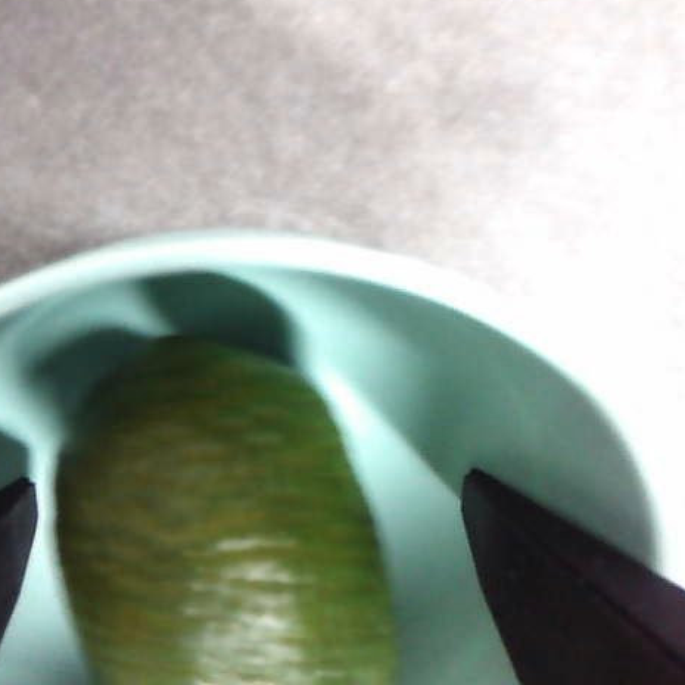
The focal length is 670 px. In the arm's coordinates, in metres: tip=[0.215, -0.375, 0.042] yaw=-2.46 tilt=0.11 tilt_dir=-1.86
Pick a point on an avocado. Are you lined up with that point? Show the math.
Avocado: at (220, 532)
Going straight down, the gripper lands at: (257, 492)
Gap right in the picture ≈ -0.008 m
Gap up in the picture ≈ 0.009 m (as if seen from straight overhead; perspective puts the point's pixel below the landing spot)
Picture right, in the arm's axes = (cos(yaw), sin(yaw)) = (cos(-2.46), sin(-2.46)) = (-0.777, -0.630)
Picture up, in the arm's axes = (-sin(yaw), cos(yaw)) = (0.630, -0.777)
Move = gap right · picture right + gap up · picture up = -0.008 · (-0.777, -0.630) + 0.009 · (0.630, -0.777) = (0.012, -0.002) m
New position = tip + move = (0.215, -0.375) + (0.012, -0.002) = (0.227, -0.377) m
Distance to move = √(0.012² + (-0.002)²) = 0.012 m
Lined up (within 0.02 m)? 0.012 < 0.02, so yes
